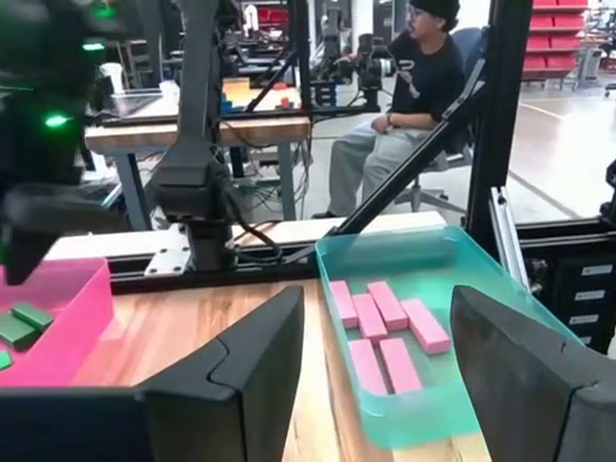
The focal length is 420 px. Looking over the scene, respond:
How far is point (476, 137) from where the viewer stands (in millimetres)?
515

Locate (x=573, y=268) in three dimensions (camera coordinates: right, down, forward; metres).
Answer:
(0.388, 0.055, 0.574)

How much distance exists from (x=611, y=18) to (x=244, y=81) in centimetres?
440.7

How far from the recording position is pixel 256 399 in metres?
0.07

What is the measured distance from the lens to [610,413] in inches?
1.95

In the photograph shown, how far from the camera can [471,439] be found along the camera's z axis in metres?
0.33

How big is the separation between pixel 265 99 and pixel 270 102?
0.07m

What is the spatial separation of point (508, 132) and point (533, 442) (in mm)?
501

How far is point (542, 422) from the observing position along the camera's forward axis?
64 mm

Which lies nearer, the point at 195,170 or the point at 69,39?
the point at 69,39

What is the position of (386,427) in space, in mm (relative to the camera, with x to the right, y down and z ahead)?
(61, 151, 312)

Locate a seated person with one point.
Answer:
(412, 89)

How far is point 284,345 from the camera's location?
0.267 feet

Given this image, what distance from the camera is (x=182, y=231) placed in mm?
662

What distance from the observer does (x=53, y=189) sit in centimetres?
29.5

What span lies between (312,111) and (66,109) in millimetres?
1478

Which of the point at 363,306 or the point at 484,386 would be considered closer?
the point at 484,386

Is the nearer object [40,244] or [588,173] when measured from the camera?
[40,244]
